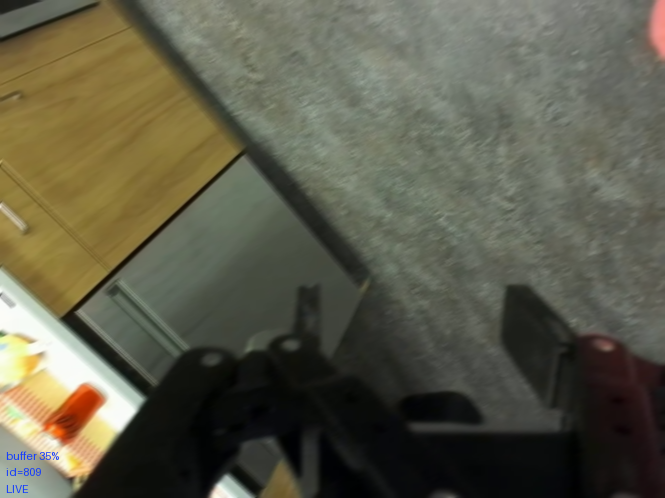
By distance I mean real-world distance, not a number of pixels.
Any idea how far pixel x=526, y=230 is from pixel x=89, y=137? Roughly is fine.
123 cm.

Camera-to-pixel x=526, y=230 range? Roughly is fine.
152 cm.

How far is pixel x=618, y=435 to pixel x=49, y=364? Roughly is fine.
127 cm.

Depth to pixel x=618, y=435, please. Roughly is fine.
9 cm.

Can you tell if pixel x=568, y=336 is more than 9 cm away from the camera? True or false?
True.

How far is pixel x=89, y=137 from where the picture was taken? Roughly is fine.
124 cm.

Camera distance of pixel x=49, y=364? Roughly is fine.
113 cm.

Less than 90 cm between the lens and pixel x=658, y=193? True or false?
False.

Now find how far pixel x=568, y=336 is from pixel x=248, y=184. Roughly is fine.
149 cm.

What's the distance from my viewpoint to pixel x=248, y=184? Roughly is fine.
157 cm.

